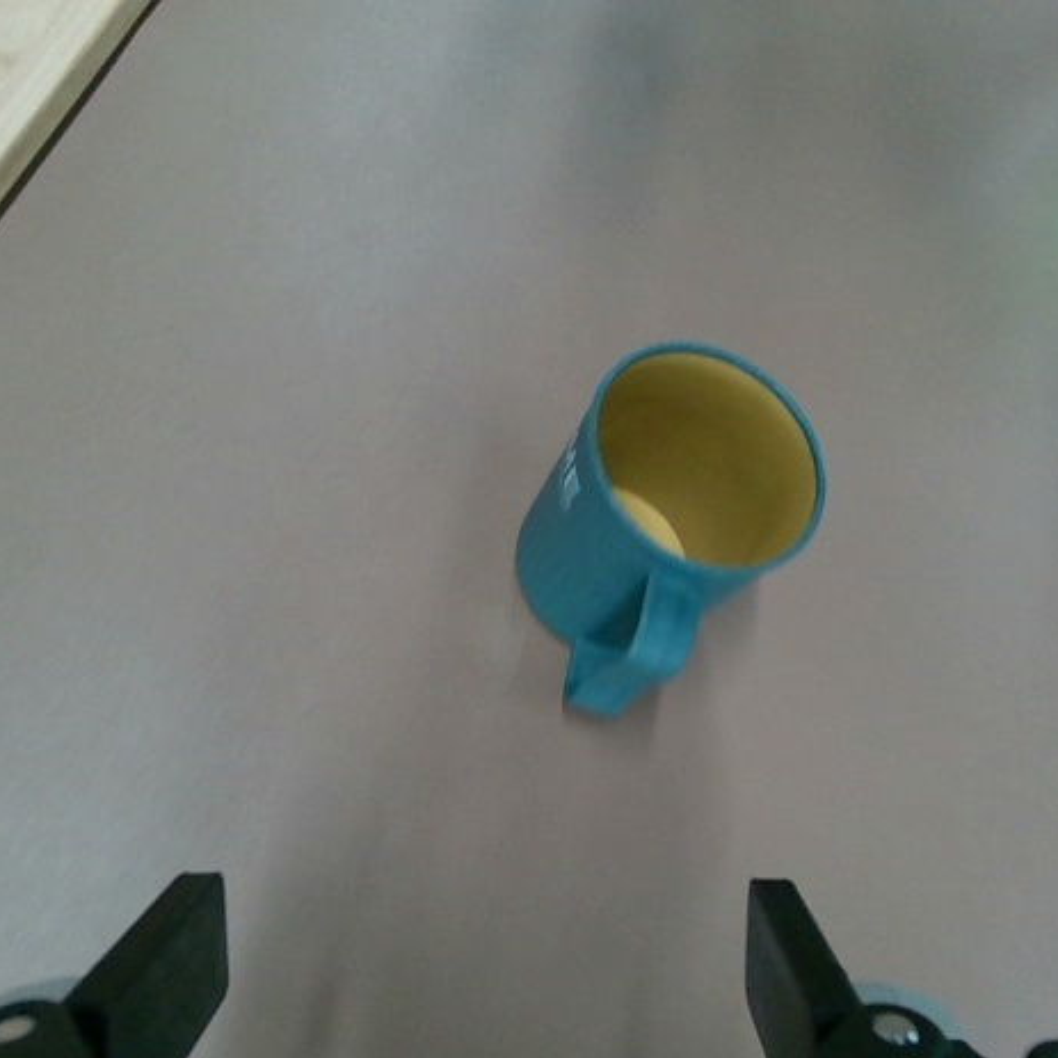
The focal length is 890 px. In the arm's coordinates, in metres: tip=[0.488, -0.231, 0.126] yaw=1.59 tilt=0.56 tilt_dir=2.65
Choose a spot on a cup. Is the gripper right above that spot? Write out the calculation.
Cup: pixel (684, 490)
Going straight down, the gripper lands at: (398, 907)
Error right in the image ≈ 0.095 m
Error up in the image ≈ 0.142 m
Image right, in the arm's axes = (cos(yaw), sin(yaw)) = (cos(1.59), sin(1.59)) = (-0.019, 1.000)
Image up, in the arm's axes = (-sin(yaw), cos(yaw)) = (-1.000, -0.019)
Move = error right * image right + error up * image up = 0.095 * (-0.019, 1.000) + 0.142 * (-1.000, -0.019) = (-0.144, 0.092) m
Goal = tip + move = (0.488, -0.231) + (-0.144, 0.092) = (0.344, -0.139) m
Distance to move = sqrt((-0.144)^2 + 0.092^2) = 0.171 m
Lined up (within 0.02 m)? 0.171 >= 0.02, so no
